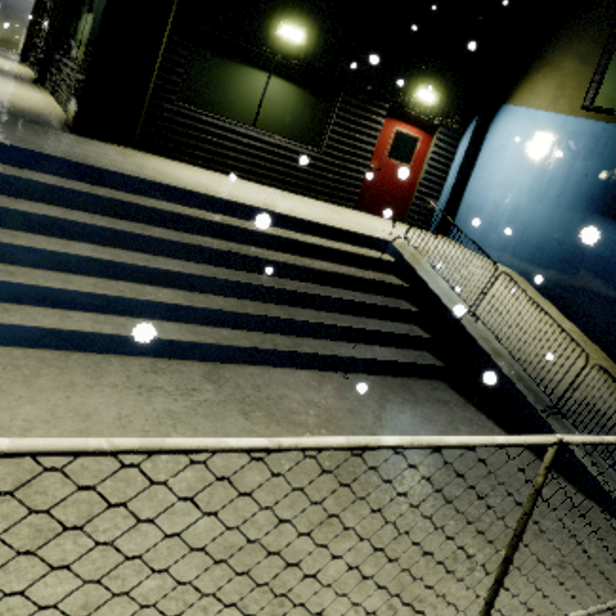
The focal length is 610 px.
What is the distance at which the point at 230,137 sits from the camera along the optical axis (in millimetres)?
11757

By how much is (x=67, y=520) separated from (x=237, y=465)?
4.88 feet

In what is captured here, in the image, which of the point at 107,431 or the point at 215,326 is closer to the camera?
the point at 107,431

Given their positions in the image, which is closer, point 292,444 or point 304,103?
point 292,444

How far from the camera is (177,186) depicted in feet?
29.5

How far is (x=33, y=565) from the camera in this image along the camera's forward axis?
4070 mm

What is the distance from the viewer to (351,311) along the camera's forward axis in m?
9.29

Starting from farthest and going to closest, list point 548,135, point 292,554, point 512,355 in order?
point 548,135 → point 512,355 → point 292,554

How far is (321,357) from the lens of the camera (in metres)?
8.11

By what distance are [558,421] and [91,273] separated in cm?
599

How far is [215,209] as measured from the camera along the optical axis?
9359mm

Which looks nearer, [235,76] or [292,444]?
[292,444]

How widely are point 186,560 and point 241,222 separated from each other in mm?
5804

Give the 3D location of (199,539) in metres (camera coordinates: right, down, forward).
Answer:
(-0.71, 1.59, 4.63)

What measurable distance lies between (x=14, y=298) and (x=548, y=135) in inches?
411

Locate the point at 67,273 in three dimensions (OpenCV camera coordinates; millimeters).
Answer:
(-2632, -441, 7393)

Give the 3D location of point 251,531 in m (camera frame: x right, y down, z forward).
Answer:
(-0.37, 1.63, 4.84)

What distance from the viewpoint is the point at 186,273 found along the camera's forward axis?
7.97 metres

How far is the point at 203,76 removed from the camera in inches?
442

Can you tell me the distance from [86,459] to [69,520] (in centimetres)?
71

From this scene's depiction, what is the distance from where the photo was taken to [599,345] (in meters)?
10.7

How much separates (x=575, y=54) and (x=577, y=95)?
1006 mm

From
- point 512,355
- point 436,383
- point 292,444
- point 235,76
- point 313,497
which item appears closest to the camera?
point 292,444
